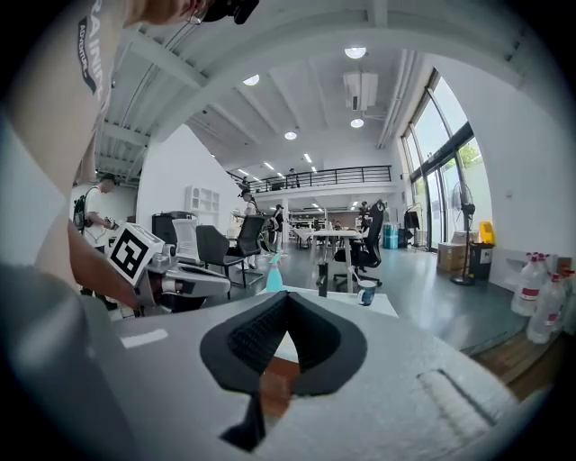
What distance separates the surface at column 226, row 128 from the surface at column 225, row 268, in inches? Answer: Roughly 288.8 in in a straight line.
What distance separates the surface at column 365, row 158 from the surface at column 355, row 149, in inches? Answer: Roughly 26.1 in in a straight line.
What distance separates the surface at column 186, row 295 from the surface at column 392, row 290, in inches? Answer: Roughly 80.1 in in a straight line.
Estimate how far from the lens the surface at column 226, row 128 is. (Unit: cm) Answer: Close to 563.0 cm.
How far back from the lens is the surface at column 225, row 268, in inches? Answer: The depth is 53.1 in.
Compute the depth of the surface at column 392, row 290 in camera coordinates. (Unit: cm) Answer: 138.4 cm, roughly.
